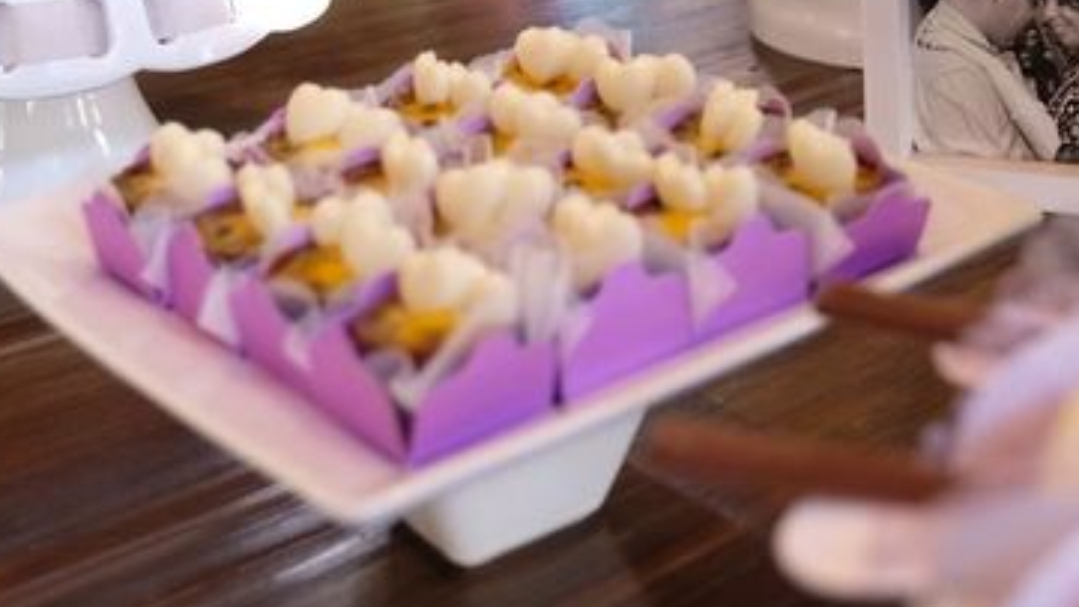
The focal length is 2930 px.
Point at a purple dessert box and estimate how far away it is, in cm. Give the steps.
Pixel: (446, 405)
Edge pixels: (309, 384), (554, 396)
Span in the image = √((554 − 309)² + (396 − 384)²) = 245 px
Actual span ≈ 6.6 cm
Distance = focal length × actual span ÷ span in the image = 2930 × 6.6 ÷ 245 = 78.9 cm
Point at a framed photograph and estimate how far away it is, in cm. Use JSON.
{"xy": [1041, 19], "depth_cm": 104.6}
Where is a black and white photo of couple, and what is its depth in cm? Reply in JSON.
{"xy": [1041, 34], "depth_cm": 104.8}
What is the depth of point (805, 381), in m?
0.954
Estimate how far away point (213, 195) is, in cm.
87.3
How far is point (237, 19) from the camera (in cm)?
108.2
